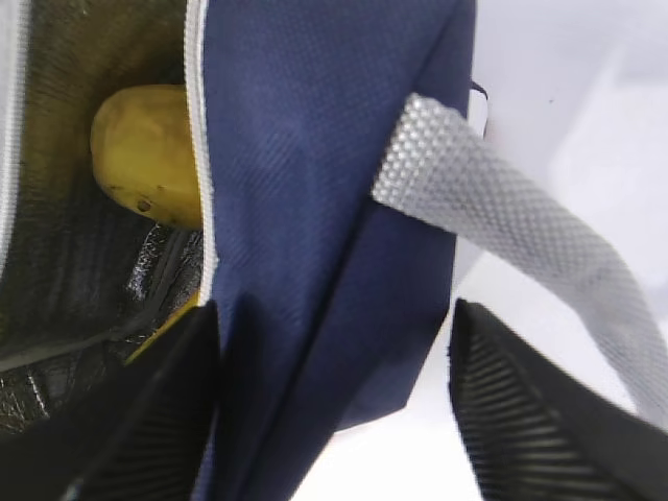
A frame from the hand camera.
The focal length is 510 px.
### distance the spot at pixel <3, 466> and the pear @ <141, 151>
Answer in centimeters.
Approximately 18.4 centimeters.

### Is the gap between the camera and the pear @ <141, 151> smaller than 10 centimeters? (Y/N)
N

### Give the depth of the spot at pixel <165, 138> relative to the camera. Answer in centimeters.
About 22.7 centimeters.

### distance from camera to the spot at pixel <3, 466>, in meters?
0.062 meters or so.

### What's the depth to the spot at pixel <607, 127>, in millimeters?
Roughly 241 millimeters.

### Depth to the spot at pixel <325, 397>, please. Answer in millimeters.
The camera is 109 millimeters from the spot at pixel <325, 397>.

